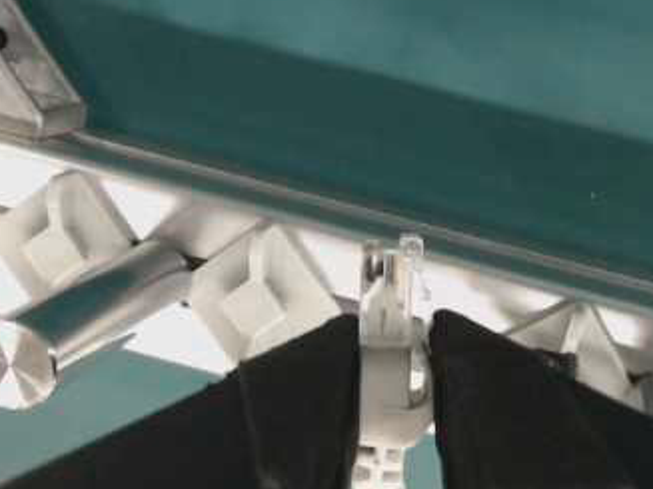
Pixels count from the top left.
Which of these two is further from the camera: pixel (636,34), pixel (114,402)? Tell me briefly.
Comparing pixel (114,402) and pixel (636,34), the more distant object is pixel (114,402).
Estimate the distance that separates pixel (494,316) and pixel (512,300). Tell me briefly.
distance from pixel (494,316) to pixel (512,300) is roughly 0.4 centimetres
How far away does pixel (448,240) sit from the point where this was shot? Tell me briefly.
From the viewpoint of this photo, pixel (448,240) is 21.6 centimetres away.
Find the depth of pixel (624,186). Tell me briefly.
Along the camera's viewing axis, pixel (624,186) is 22.1 centimetres out.
Estimate how far from the lens pixel (512,300) is. Tell me briefly.
Pixel (512,300) is at a depth of 19.9 centimetres.
How far from pixel (114,402) is pixel (448,240)? Tell me briefly.
Pixel (448,240) and pixel (114,402) sit about 7.7 centimetres from each other.
Along the viewing direction, how far away is pixel (494,316)? Tell me briefly.
The distance between the lens and pixel (494,316) is 20.0 centimetres.
